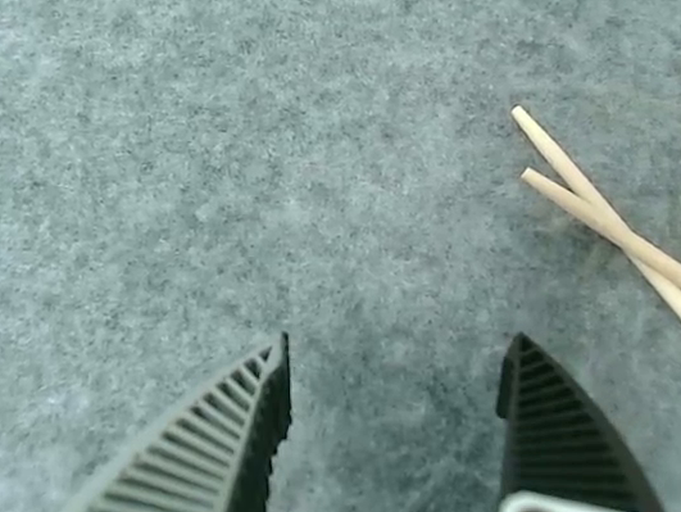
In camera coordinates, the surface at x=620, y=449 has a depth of nine centimetres.
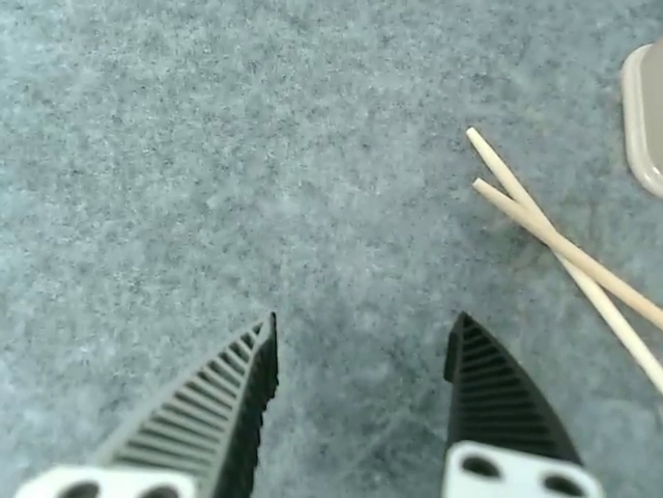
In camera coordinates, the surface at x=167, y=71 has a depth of seventeen centimetres.
